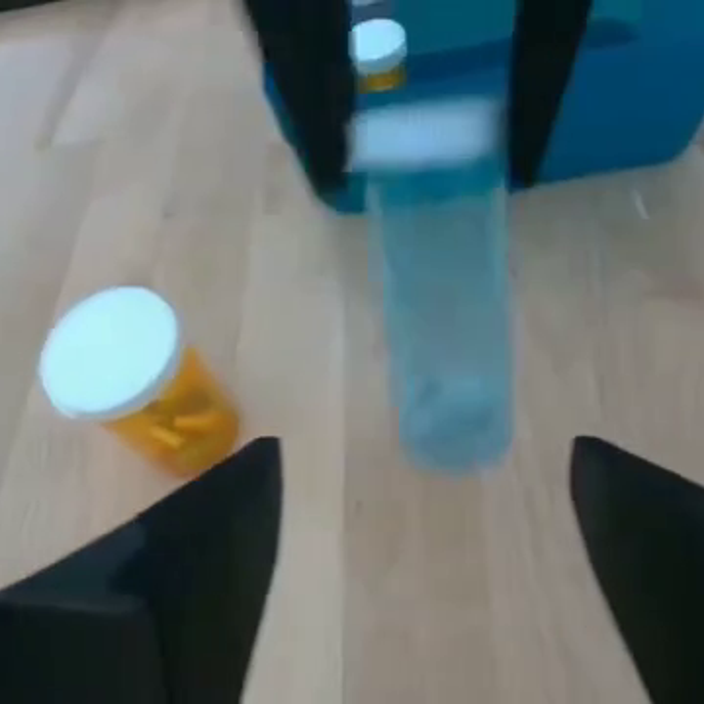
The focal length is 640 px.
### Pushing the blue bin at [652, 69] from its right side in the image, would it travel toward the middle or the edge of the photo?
the middle

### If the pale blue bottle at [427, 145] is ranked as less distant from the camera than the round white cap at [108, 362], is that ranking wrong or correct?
correct

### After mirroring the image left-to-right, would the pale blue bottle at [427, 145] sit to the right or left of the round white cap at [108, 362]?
left

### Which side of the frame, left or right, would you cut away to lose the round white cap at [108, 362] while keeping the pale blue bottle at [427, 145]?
left

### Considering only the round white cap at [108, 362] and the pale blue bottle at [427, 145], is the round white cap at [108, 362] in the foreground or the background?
the background

